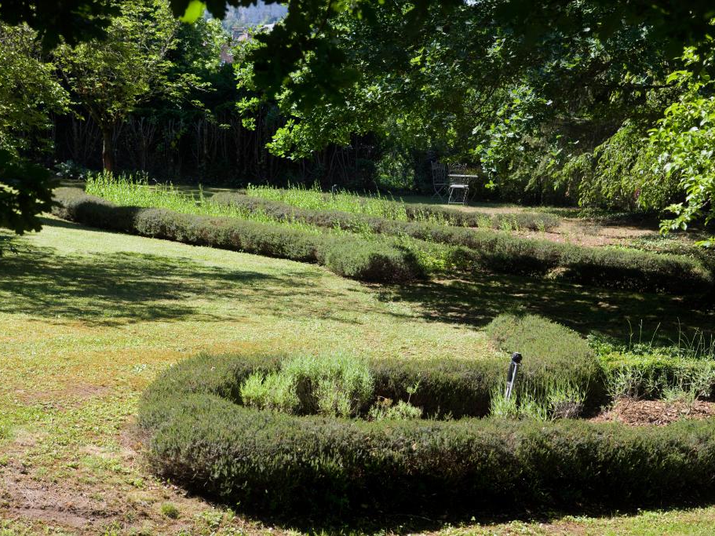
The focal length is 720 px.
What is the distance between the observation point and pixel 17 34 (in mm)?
11922

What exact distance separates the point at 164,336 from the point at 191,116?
20.8 meters

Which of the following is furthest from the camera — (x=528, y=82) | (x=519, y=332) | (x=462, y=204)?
(x=462, y=204)

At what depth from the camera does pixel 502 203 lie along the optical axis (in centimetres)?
2498

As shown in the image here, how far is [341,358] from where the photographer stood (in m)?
5.65

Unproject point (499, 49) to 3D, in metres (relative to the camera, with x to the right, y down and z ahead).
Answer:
(1.71, -2.63, 8.66)

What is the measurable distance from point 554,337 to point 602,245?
8599 mm

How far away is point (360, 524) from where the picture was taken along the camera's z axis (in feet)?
13.1

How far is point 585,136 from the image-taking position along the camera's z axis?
1094 centimetres

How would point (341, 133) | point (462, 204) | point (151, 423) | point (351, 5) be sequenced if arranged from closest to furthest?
point (351, 5)
point (151, 423)
point (341, 133)
point (462, 204)

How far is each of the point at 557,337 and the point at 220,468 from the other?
396cm

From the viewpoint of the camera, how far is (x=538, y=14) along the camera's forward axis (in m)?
2.83

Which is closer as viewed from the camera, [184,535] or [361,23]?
[184,535]

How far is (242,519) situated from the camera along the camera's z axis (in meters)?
3.93

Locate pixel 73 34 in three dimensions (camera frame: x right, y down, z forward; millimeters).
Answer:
(-1022, -841, 2587)

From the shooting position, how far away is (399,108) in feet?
32.6

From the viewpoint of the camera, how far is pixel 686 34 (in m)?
2.17

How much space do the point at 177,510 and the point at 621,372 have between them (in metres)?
3.99

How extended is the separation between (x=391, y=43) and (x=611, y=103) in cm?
320

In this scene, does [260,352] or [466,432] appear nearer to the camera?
[466,432]

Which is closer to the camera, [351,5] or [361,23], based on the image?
[351,5]

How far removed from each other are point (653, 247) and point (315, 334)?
9.34m

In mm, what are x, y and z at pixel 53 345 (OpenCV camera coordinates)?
(-2713, 694, 6426)
